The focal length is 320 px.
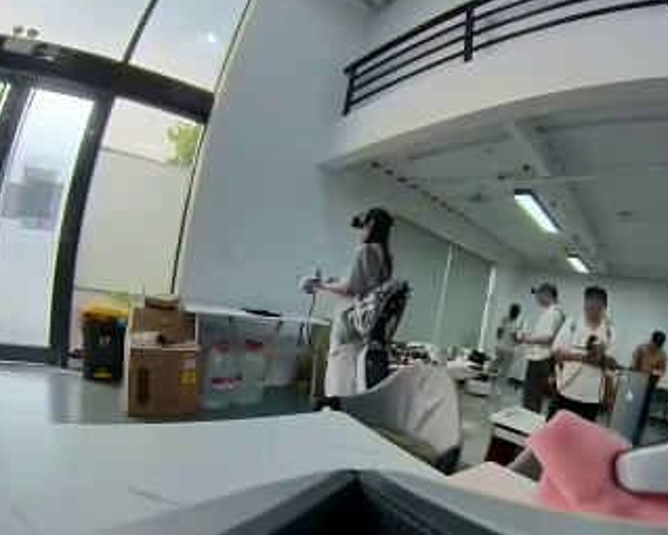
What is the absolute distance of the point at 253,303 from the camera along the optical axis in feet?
9.309

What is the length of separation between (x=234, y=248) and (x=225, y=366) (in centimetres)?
106.1

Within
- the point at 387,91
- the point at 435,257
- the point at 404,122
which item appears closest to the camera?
the point at 404,122

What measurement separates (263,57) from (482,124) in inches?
84.52

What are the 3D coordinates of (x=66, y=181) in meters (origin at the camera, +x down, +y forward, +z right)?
(-0.760, 2.171, -2.151)

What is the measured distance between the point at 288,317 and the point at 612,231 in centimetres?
415.9

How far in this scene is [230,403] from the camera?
7.057 feet

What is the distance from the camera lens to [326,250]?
3.291 m

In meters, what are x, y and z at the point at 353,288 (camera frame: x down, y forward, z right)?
(0.120, 1.835, 0.115)

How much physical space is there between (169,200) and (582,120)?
131.38 inches

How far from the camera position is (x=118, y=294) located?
2423 mm

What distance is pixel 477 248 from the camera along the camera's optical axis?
15.710 feet

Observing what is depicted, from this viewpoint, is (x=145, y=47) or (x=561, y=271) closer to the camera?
(x=145, y=47)

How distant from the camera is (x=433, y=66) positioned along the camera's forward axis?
2.428 m

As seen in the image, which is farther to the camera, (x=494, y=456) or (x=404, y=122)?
(x=404, y=122)

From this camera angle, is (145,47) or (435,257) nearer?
(145,47)

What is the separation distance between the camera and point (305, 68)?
10.108 ft

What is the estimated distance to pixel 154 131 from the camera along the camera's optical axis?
2571mm

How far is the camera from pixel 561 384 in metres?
2.041

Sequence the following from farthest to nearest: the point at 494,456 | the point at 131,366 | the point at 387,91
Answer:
the point at 387,91 > the point at 131,366 > the point at 494,456

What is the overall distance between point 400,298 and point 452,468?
113.4 cm

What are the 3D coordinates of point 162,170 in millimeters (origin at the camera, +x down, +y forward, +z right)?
(-876, 2626, -1493)

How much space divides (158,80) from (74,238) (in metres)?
1.527
